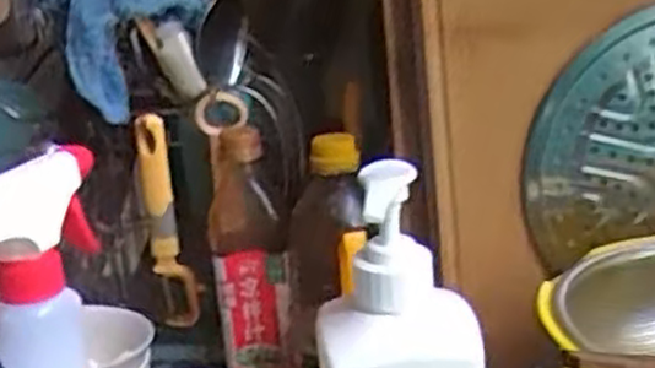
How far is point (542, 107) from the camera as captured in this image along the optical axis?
67.1cm

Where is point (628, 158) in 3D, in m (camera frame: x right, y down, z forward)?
(0.219, -0.018, 0.683)

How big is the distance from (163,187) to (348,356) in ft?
1.269

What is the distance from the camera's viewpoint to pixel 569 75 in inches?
26.21

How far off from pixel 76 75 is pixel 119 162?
0.331 feet

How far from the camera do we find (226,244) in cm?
77.0

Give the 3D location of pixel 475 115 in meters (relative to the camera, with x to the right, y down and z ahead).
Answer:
(0.107, -0.049, 0.680)

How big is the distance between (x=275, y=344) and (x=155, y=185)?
0.171 m

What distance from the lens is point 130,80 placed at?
788 mm

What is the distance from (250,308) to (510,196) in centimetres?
23.0

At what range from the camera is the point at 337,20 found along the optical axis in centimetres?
92.0

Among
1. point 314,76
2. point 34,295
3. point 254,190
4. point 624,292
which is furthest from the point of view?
point 314,76

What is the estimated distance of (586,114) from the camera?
2.217 ft

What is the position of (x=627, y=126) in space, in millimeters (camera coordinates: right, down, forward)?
(218, -41, 681)

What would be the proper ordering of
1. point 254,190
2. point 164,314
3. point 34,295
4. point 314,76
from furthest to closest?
1. point 314,76
2. point 164,314
3. point 254,190
4. point 34,295

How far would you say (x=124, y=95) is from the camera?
76.8cm

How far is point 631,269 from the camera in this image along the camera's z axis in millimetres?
625

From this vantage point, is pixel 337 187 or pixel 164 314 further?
pixel 164 314

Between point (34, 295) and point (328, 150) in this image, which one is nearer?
point (34, 295)

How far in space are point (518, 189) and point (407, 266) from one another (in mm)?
249

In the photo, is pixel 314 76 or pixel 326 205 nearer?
pixel 326 205

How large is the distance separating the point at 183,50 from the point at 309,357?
0.265 meters

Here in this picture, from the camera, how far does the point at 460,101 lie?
0.676m
